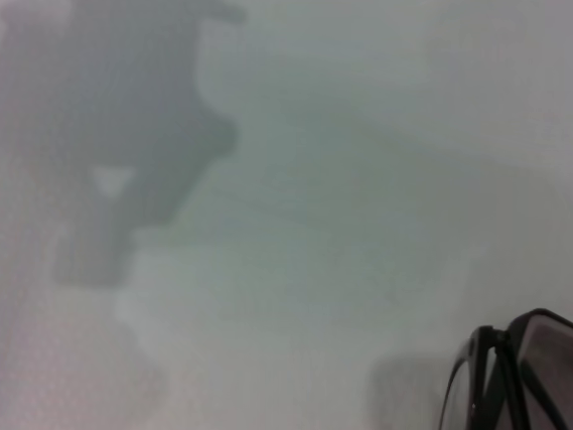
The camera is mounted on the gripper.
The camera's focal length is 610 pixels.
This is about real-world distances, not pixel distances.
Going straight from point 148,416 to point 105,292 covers 0.044 m.
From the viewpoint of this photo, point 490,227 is 0.248 m away.
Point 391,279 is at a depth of 0.231 m.
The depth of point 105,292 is 0.209 m.
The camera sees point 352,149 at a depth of 0.247 m.
